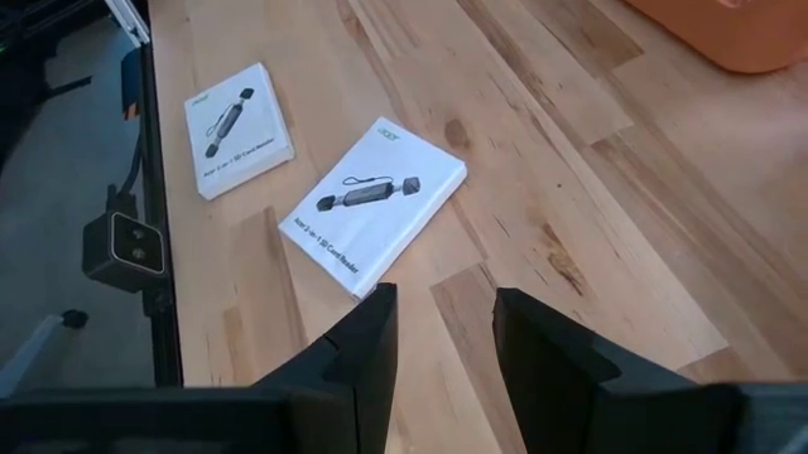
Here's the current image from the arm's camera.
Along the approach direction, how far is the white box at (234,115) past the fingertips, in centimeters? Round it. 28 centimeters
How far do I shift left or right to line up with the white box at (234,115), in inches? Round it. Left 7 inches
